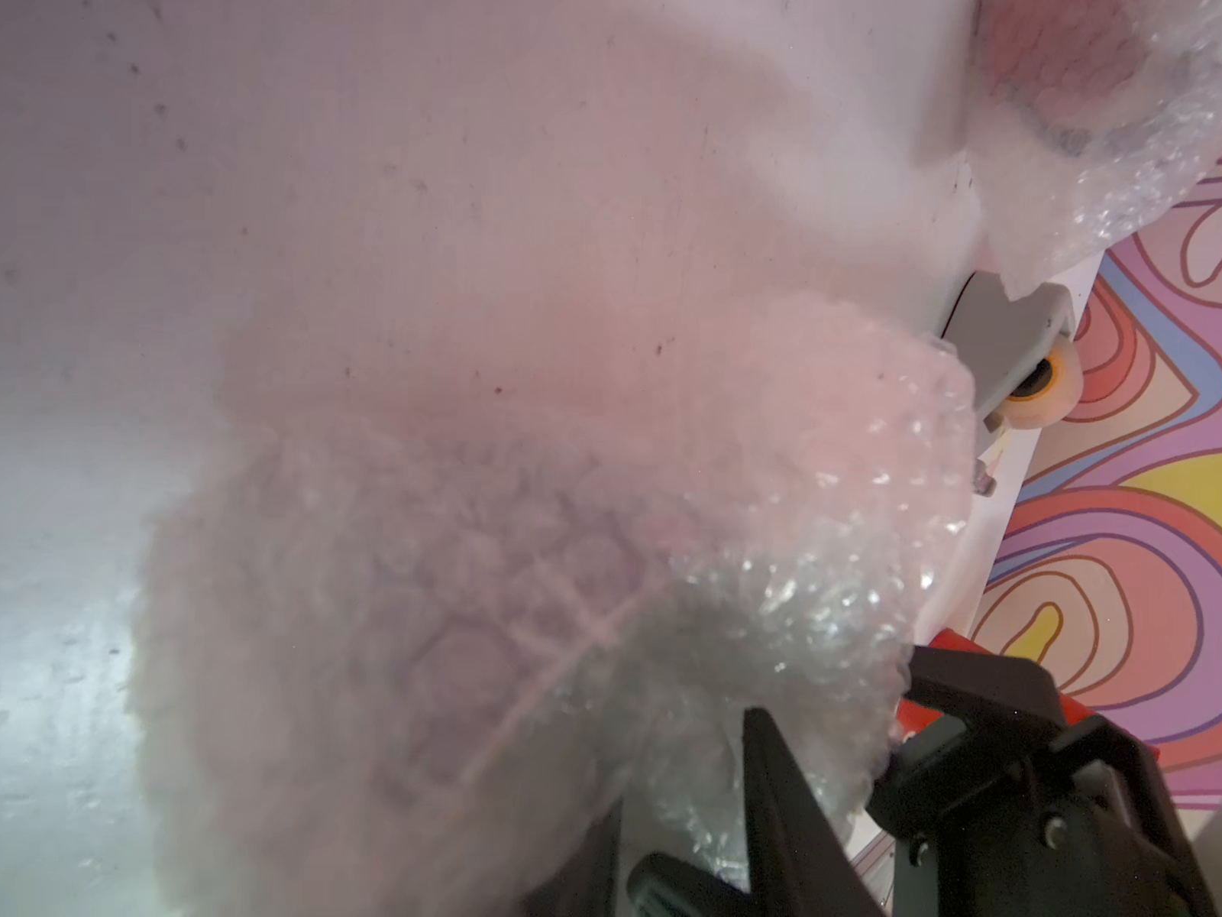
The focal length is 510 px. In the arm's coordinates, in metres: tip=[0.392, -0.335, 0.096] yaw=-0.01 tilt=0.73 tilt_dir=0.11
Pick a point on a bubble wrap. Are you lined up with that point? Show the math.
Bubble wrap: at (1116, 90)
Spot straight below the gripper: (506, 564)
Error right in the image ~ 0.220 m
Error up in the image ~ 0.125 m
Image right, in the arm's axes = (cos(yaw), sin(yaw)) = (cos(-0.01), sin(-0.01)) = (1.000, -0.010)
Image up, in the arm's axes = (-sin(yaw), cos(yaw)) = (0.010, 1.000)
Move = error right * image right + error up * image up = 0.220 * (1.000, -0.010) + 0.125 * (0.010, 1.000) = (0.221, 0.123) m
Goal = tip + move = (0.392, -0.335) + (0.221, 0.123) = (0.613, -0.212) m
Length of the move = sqrt(0.221**2 + 0.123**2) = 0.253 m
Lined up (within 0.02 m)? 0.253 >= 0.02, so no
